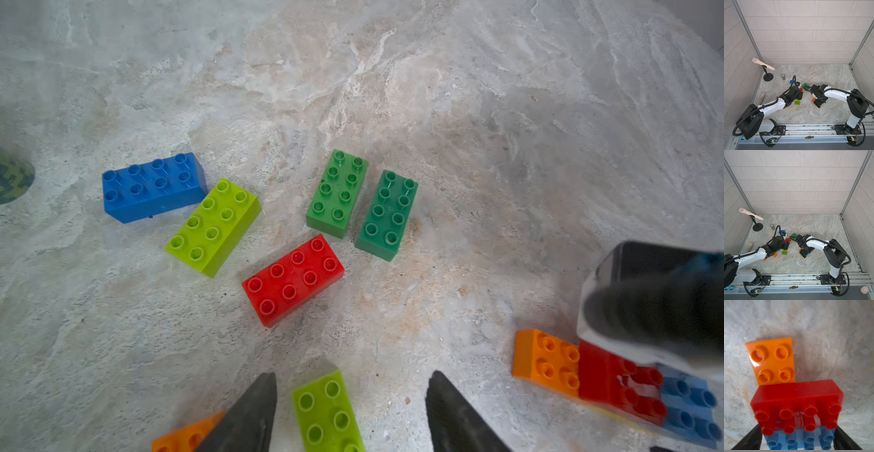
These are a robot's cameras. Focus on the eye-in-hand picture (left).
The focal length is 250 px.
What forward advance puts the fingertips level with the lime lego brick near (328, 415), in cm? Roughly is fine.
2 centimetres.
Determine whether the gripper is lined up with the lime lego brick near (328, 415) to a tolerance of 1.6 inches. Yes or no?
No.
